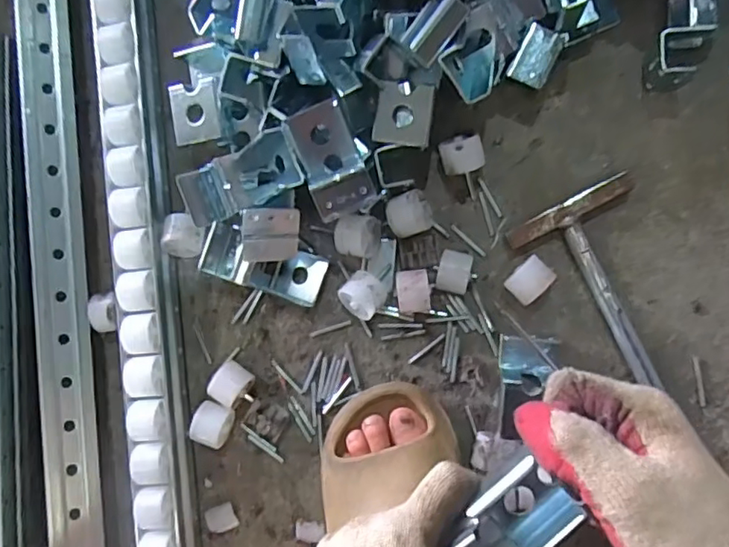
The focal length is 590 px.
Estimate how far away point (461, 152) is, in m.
0.47
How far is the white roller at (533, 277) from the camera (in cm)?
47.6
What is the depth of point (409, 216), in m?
0.47
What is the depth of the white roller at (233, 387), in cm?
50.1
